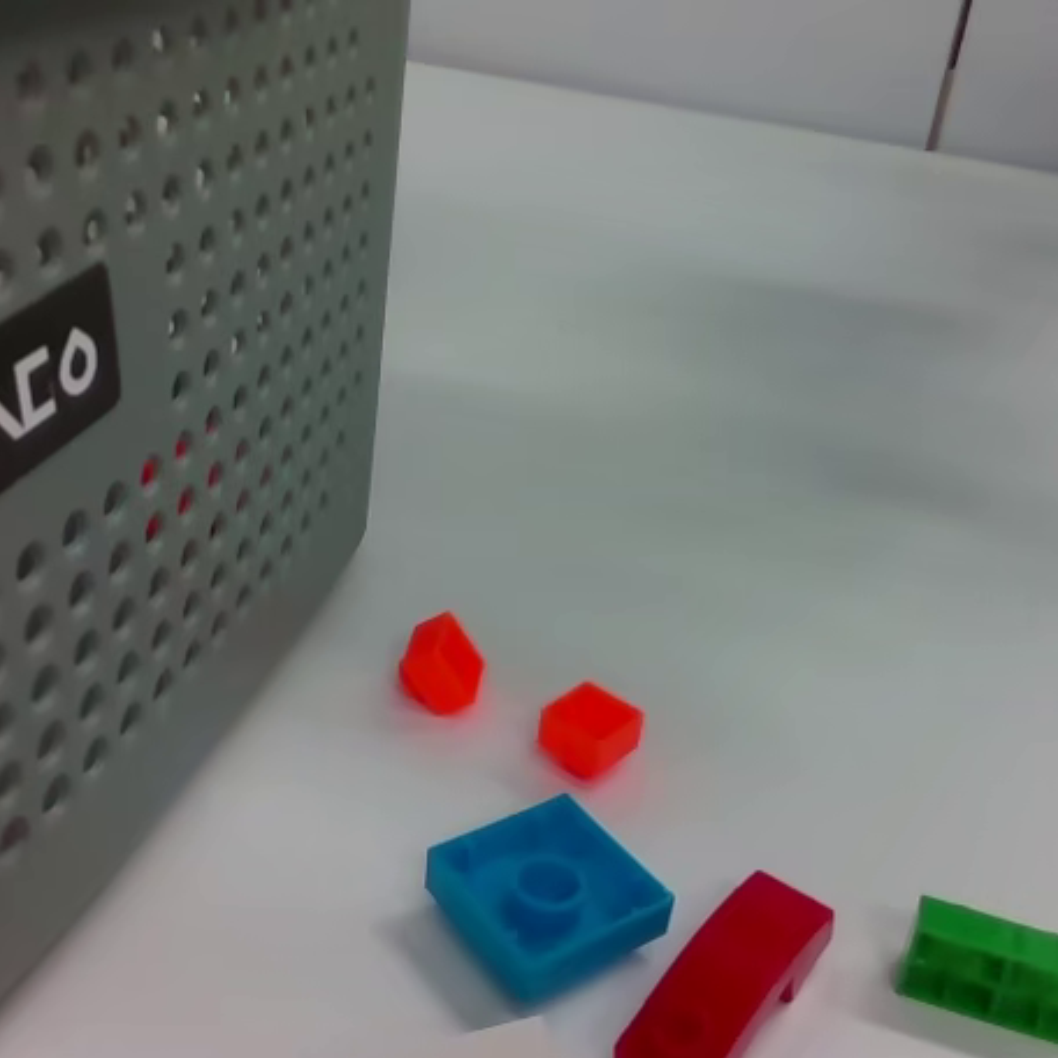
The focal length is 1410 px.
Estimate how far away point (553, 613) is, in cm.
34.3
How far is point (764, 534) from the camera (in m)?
0.385
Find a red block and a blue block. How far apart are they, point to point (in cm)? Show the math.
Red block: at (750, 957), depth ≈ 23.4 cm
Blue block: at (544, 894), depth ≈ 25.1 cm
Gap across the image ≈ 3.4 cm
Depth gap = 25.1 - 23.4 = 1.7 cm
Distance = √(gap across the image² + depth gap²) = √(3.4² + 1.7²) = 3.8 cm
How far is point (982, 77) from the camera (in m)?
0.757
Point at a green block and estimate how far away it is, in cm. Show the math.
Pixel: (975, 964)
Edges: (990, 1021), (1021, 923)
Apparent span = √((1021 - 990)² + (1021 - 923)²) = 103 px
Real span ≈ 1.7 cm
Depth = focal length · real span / apparent span = 1410 · 1.7 / 103 = 23.3 cm
